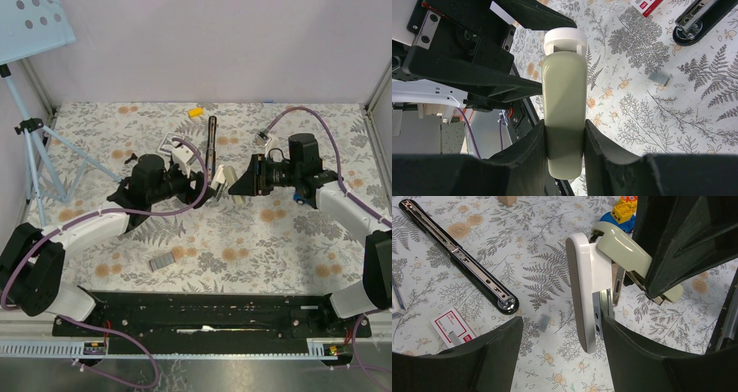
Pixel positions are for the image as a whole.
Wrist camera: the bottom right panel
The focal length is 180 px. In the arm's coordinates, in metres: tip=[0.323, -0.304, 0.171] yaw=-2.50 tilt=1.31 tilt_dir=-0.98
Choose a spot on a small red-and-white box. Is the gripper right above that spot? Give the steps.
Small red-and-white box: pixel (453, 326)
Where the gripper would land: (547, 346)
Error right in the picture ~ -0.145 m
Error up in the picture ~ 0.022 m
Picture right, in the arm's axes = (cos(yaw), sin(yaw)) = (cos(-2.50), sin(-2.50)) = (-0.801, -0.598)
Picture up, in the arm's axes = (-sin(yaw), cos(yaw)) = (0.598, -0.801)
Move = error right * picture right + error up * picture up = -0.145 * (-0.801, -0.598) + 0.022 * (0.598, -0.801) = (0.129, 0.069) m
Target = tip + move = (0.323, -0.304) + (0.129, 0.069) = (0.452, -0.235) m
Distance to move = sqrt(0.129**2 + 0.069**2) = 0.146 m
Lined up (within 0.02 m)? 0.146 >= 0.02, so no
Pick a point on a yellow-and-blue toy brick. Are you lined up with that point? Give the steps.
Yellow-and-blue toy brick: pixel (620, 212)
Where the gripper would land: (547, 346)
Error right in the picture ~ 0.133 m
Error up in the picture ~ 0.264 m
Picture right, in the arm's axes = (cos(yaw), sin(yaw)) = (cos(-2.50), sin(-2.50)) = (-0.801, -0.598)
Picture up, in the arm's axes = (-sin(yaw), cos(yaw)) = (0.598, -0.801)
Move = error right * picture right + error up * picture up = 0.133 * (-0.801, -0.598) + 0.264 * (0.598, -0.801) = (0.051, -0.291) m
Target = tip + move = (0.323, -0.304) + (0.051, -0.291) = (0.374, -0.595) m
Distance to move = sqrt(0.051**2 + (-0.291)**2) = 0.295 m
Lined up (within 0.02 m)? 0.295 >= 0.02, so no
